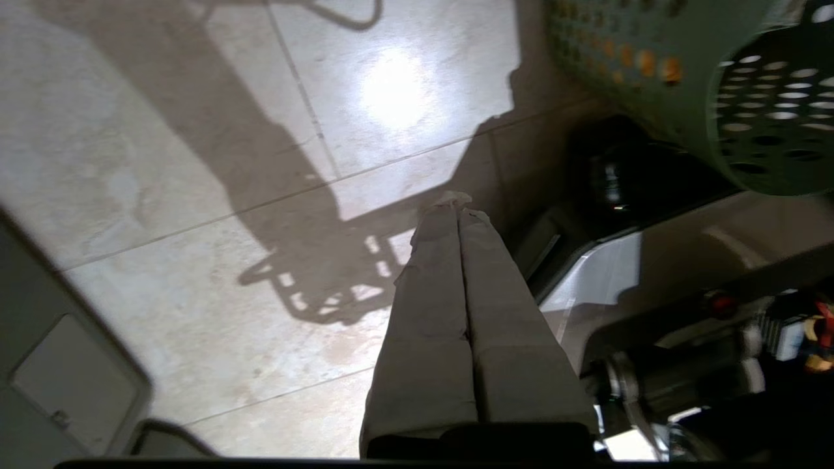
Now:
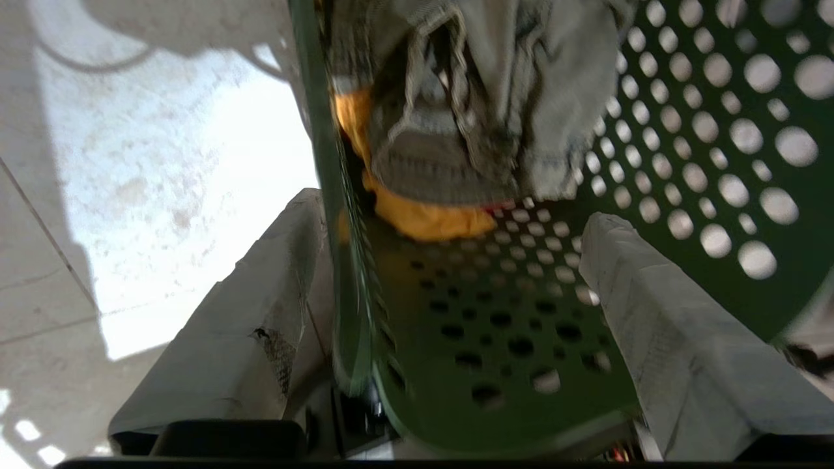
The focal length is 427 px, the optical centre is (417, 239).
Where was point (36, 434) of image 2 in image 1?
[291, 281]
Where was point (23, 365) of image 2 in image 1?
[285, 220]
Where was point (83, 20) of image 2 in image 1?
out of view
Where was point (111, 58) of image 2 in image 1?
out of view
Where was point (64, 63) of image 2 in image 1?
out of view
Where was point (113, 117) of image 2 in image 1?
out of view
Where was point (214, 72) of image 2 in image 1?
out of view
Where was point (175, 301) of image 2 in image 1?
[393, 168]
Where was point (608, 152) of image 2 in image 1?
out of view
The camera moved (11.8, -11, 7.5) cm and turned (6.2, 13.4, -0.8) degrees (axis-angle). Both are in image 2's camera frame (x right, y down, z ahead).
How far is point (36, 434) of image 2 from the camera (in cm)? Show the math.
Same point in image 1: (291, 281)
Lens distortion: small
With the camera's turn undone = (291, 281) rotated by (-6.2, -13.4, 0.8) degrees = (167, 333)
Shift in x = 167 - 36 = 131 px
Pixels from centre = 167 - 417 = -250 px
Depth = (focal length * move right - pixels from centre * move ahead) / shift = (427 * 11.8 - (-250) * 7.5) / 131 = (5038.6 - (-1875)) / 131 = 6913.6 / 131 = 52.8 cm
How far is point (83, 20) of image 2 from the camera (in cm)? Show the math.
Same point in image 1: out of view, so can't triangulate
Depth: about 35.7 cm
